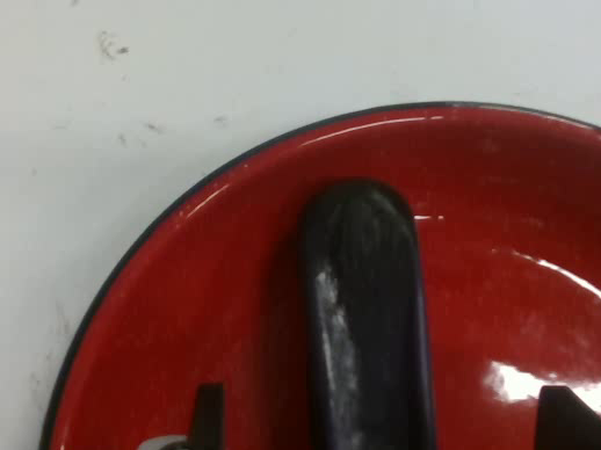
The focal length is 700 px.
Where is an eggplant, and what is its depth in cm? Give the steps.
Location: (370, 348)
Endpoints: (311, 353), (427, 343)
Span in pixels = √((427 − 311)² + (353 − 343)²) = 116 px
Actual span ≈ 3.4 cm
Distance = focal length × actual span / span in pixels = 700 × 3.4 / 116 = 20.5 cm
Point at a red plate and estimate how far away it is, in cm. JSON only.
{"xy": [180, 335], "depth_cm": 22.8}
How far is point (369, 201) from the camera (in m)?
0.224
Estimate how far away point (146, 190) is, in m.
0.266
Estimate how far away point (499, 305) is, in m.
0.244
